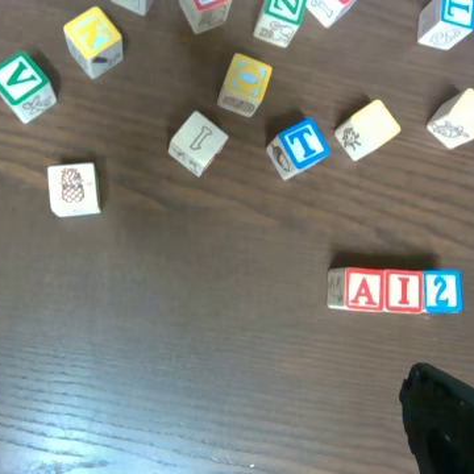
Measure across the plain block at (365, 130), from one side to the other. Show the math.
True span: about 2.9 cm
Edge pixels: (355, 115), (378, 147)
Span in the image = sqrt((378 - 355)^2 + (147 - 115)^2) = 39 px
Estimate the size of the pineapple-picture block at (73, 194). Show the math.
True span: about 3.3 cm
Edge pixels: (71, 165), (76, 215)
Span in the image = sqrt((76 - 71)^2 + (215 - 165)^2) = 50 px
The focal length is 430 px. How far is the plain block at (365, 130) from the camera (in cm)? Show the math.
Depth = focal length * true span / span in the image = 430 * 2.9 / 39 = 32.0 cm
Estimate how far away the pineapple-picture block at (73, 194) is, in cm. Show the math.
Depth = focal length * true span / span in the image = 430 * 3.3 / 50 = 28.4 cm
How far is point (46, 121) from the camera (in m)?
0.316
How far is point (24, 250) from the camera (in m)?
0.303
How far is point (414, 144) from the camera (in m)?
0.353
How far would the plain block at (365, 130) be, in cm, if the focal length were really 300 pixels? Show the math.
Depth = focal length * true span / span in the image = 300 * 2.9 / 39 = 22.3 cm
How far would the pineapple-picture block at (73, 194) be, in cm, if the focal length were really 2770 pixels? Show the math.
Depth = focal length * true span / span in the image = 2770 * 3.3 / 50 = 182.8 cm
